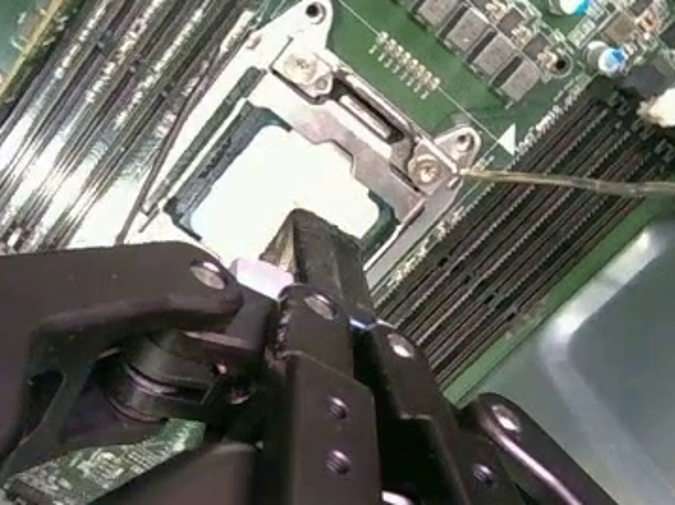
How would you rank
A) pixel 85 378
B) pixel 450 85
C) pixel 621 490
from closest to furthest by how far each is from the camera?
pixel 85 378
pixel 621 490
pixel 450 85

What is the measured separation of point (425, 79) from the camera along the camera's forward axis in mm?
213

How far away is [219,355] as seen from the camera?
0.108 meters

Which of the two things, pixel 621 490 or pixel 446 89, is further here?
pixel 446 89

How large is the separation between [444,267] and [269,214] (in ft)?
0.191

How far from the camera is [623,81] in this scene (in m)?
0.207

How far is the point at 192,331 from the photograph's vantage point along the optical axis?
0.105m

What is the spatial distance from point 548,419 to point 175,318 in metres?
0.154

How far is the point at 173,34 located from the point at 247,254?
6.5cm

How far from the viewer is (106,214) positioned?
0.214 meters

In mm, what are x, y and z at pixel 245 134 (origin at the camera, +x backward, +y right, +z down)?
(-207, -26, -33)

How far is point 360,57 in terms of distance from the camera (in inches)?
8.20

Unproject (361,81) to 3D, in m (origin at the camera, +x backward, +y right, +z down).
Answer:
(-0.204, 0.006, -0.046)

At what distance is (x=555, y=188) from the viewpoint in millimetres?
230

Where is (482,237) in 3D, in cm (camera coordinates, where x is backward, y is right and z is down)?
(-23.3, 4.4, -0.4)

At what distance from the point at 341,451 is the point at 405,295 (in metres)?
0.155

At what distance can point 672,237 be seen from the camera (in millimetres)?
237

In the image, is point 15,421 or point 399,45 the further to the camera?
point 399,45

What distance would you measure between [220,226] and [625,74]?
0.121 metres

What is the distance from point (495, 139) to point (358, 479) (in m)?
0.159

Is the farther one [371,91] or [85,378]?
[371,91]

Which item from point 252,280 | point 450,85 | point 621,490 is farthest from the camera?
point 450,85

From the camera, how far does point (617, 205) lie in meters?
0.234
